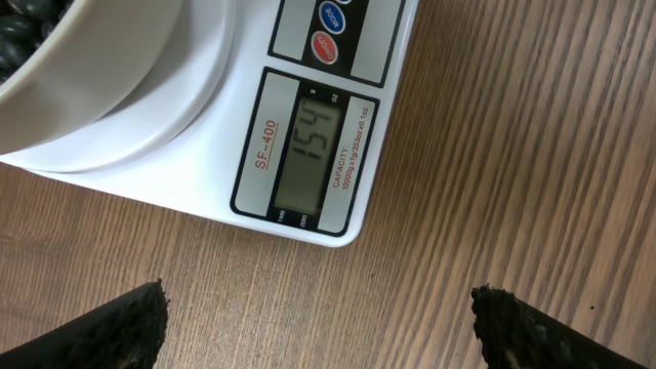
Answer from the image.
Give the pixel coordinates of the scale.

(246, 154)

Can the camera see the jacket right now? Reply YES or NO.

NO

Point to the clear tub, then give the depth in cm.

I can't tell, because I don't see any clear tub.

